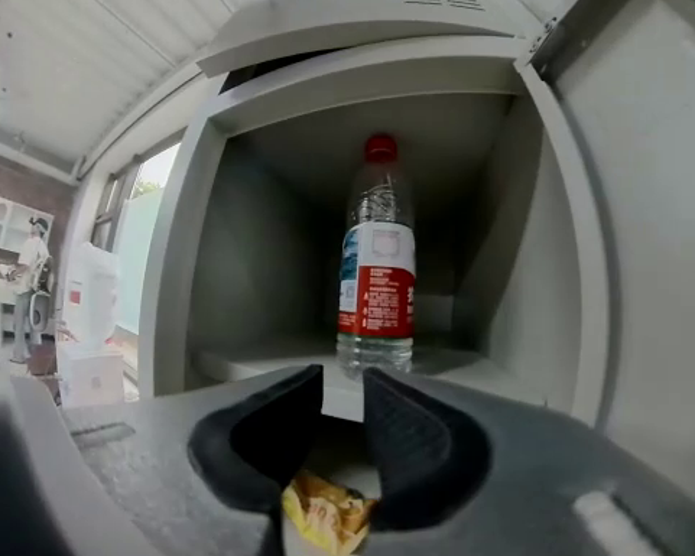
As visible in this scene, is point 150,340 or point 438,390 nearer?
point 438,390

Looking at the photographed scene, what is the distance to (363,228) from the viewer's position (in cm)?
17.5

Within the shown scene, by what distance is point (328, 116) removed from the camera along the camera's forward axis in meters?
0.176

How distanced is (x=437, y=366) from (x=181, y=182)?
0.934 feet

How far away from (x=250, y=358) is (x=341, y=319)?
0.098 metres

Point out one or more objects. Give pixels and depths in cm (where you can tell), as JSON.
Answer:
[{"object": "clear plastic water bottle", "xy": [374, 276]}, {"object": "flat steel shelf", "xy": [252, 363], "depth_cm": 17.9}]

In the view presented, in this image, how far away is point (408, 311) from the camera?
0.168 metres

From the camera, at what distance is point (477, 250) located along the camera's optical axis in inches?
11.62

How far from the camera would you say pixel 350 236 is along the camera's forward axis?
0.182 meters

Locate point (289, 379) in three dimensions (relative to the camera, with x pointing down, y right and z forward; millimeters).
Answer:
(48, -27, 97)

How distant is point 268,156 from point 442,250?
39.8 centimetres

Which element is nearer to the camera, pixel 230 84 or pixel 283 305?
pixel 230 84

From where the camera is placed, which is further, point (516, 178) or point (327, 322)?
point (327, 322)

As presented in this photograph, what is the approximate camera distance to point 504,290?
0.649 ft

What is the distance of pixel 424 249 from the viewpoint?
1.569 ft

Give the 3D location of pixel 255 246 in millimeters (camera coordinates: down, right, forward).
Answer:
(-40, -119, 264)

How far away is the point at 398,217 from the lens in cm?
17.4

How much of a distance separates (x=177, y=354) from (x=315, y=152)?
0.818ft
